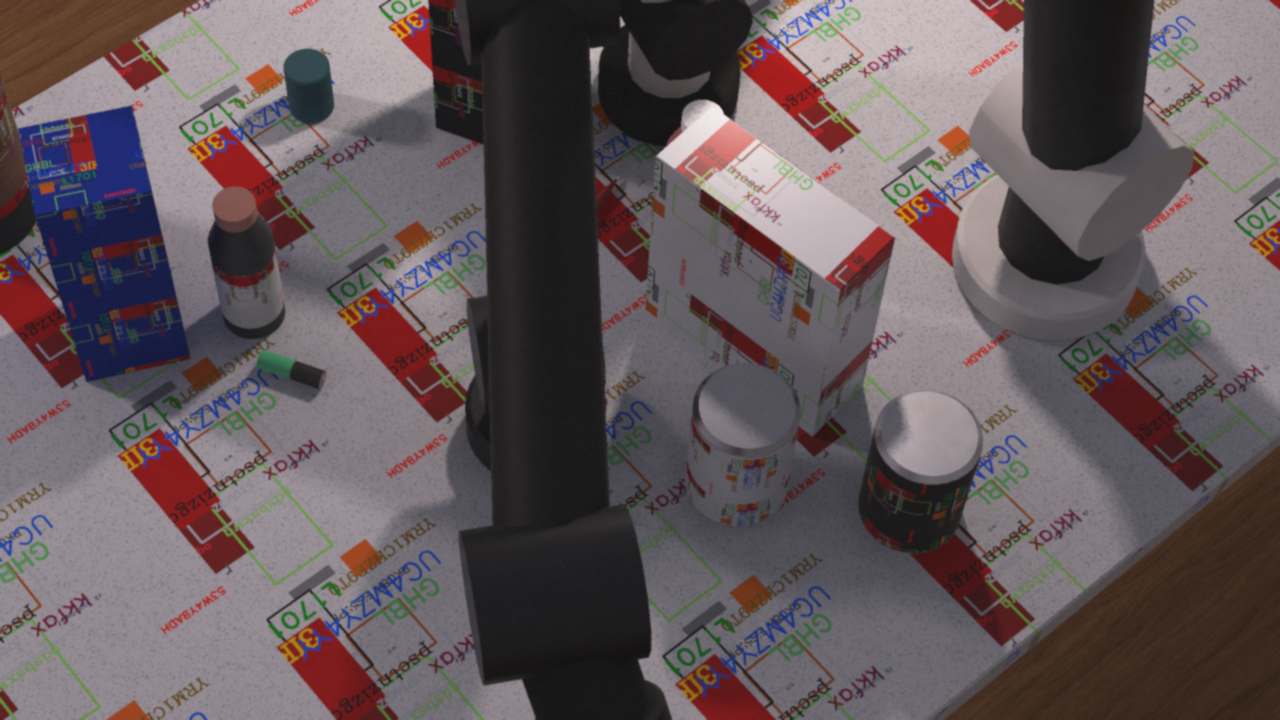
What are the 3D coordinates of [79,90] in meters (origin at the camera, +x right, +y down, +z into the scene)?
(-0.441, -0.212, 1.917)

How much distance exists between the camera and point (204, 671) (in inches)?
65.42

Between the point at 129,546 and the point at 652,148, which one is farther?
the point at 652,148

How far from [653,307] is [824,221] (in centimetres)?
21.7

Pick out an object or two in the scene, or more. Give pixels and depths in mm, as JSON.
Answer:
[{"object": "battery", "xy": [291, 369], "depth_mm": 1774}]

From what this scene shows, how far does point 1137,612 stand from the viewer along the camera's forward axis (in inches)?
97.90

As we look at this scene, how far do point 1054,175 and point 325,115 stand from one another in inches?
22.76

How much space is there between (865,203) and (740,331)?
0.661ft

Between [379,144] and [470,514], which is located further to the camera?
[379,144]

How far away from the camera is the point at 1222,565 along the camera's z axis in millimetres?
2518

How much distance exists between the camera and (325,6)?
1970 millimetres

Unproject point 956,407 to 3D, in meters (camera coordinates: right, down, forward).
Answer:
(0.216, 0.032, 1.664)

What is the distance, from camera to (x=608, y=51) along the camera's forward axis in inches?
75.25

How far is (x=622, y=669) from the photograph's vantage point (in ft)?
3.968

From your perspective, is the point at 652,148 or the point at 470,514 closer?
the point at 470,514

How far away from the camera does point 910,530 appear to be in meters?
1.695

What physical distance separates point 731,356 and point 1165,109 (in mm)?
436

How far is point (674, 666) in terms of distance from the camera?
167.6 cm
